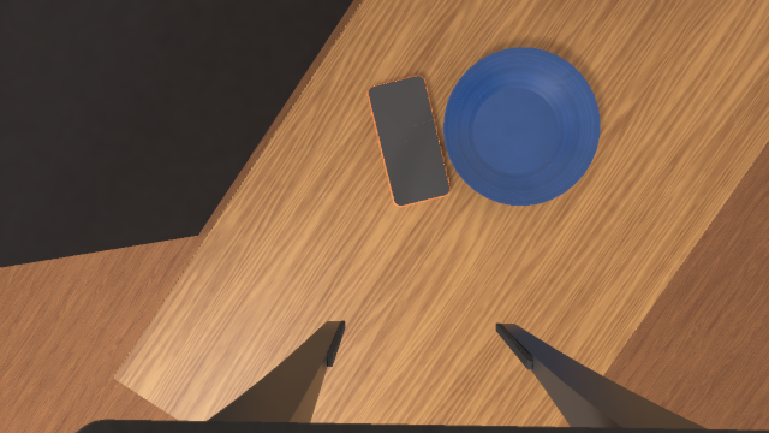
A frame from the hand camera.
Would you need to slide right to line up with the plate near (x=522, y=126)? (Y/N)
Y

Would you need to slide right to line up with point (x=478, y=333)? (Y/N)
Y

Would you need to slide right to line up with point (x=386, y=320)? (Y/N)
N

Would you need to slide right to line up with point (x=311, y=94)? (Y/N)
N

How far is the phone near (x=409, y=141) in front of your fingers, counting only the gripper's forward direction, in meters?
0.268 m

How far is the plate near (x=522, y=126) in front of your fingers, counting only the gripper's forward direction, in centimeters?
27.6 cm

